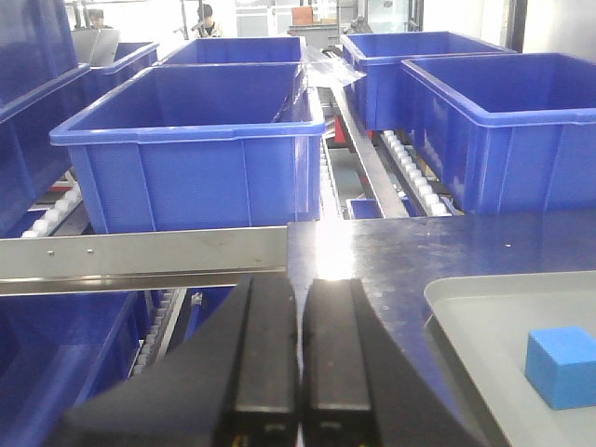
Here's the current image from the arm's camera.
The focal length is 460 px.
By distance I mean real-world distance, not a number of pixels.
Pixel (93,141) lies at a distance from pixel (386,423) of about 0.58 m.
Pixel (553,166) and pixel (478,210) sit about 0.11 m from each other.
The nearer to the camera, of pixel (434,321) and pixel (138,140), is pixel (434,321).
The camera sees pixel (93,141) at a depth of 0.58 m.
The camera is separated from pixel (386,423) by 0.07 m.
